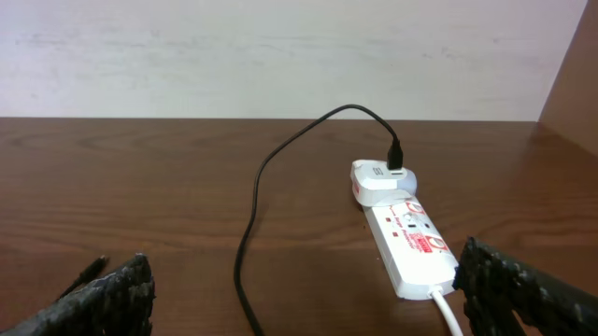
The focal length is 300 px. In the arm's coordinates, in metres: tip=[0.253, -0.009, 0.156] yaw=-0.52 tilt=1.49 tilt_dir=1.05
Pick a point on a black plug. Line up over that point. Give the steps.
Black plug: at (395, 152)
Going straight down, the gripper lands: below the picture
Gap right in the picture ≈ 0.112 m
Gap up in the picture ≈ 0.238 m
Picture right, in the arm's axes = (cos(yaw), sin(yaw)) = (cos(-0.52), sin(-0.52)) = (0.868, -0.497)
Picture up, in the arm's axes = (-sin(yaw), cos(yaw)) = (0.497, 0.868)
Move = gap right · picture right + gap up · picture up = 0.112 · (0.868, -0.497) + 0.238 · (0.497, 0.868) = (0.216, 0.151) m
Goal = tip + move = (0.253, -0.009) + (0.216, 0.151) = (0.469, 0.142) m
Length of the move = √(0.216² + 0.151²) = 0.264 m
Already lined up (within 0.02 m)? 0.264 ≥ 0.02, so no
